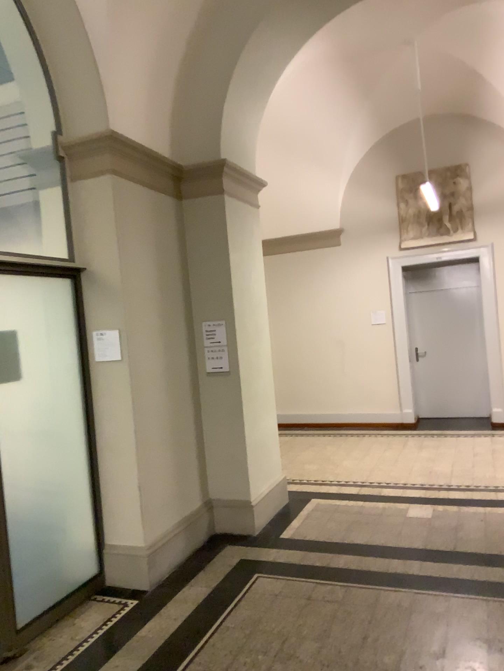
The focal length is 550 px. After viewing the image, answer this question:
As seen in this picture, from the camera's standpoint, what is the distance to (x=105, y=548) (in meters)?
3.77

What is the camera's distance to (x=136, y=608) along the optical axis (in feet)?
11.1

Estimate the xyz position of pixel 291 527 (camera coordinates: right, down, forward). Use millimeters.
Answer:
(326, 1599, 4457)

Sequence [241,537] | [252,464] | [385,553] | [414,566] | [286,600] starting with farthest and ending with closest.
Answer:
[252,464] > [241,537] > [385,553] > [414,566] > [286,600]

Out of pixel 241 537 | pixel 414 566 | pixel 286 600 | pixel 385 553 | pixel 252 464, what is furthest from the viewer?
pixel 252 464

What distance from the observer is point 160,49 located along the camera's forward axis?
13.3 ft

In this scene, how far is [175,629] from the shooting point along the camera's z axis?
3096 millimetres

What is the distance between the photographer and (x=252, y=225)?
192 inches

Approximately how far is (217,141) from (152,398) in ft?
6.96

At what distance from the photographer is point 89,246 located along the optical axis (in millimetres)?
3711

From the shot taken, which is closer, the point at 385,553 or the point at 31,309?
the point at 31,309

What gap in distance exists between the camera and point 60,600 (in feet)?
11.3

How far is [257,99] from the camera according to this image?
4.86m

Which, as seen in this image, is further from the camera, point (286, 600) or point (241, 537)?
point (241, 537)

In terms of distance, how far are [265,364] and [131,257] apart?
1681 millimetres

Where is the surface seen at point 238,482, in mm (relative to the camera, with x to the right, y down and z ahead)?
(-98, 1266, 4551)

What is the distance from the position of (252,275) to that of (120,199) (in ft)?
4.93

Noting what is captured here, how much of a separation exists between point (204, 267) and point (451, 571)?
9.14 feet

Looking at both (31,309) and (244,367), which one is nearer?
(31,309)

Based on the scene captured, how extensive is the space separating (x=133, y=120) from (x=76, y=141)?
1.70ft

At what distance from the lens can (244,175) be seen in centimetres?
466

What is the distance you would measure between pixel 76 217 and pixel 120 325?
0.78m

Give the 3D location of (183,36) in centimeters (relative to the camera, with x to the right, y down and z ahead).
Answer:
(-51, -224, 425)
